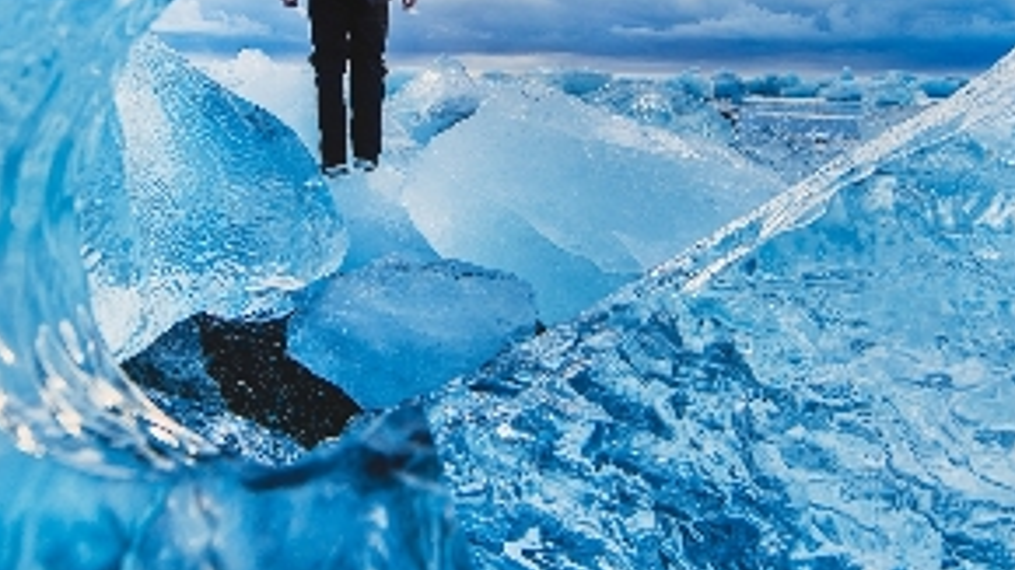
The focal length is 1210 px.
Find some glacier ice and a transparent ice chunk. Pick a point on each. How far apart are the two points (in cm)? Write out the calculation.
Glacier ice: at (572, 194), depth ≈ 424.5 cm
Transparent ice chunk: at (407, 326), depth ≈ 337.0 cm
Gap in the image plane ≈ 66.1 cm
Depth gap = 424.5 - 337.0 = 87.5 cm
Distance = √(gap in the image plane² + depth gap²) = √(66.1² + 87.5²) = 109.7 cm
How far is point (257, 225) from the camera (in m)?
4.24
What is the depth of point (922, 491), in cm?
203.7
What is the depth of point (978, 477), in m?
2.04
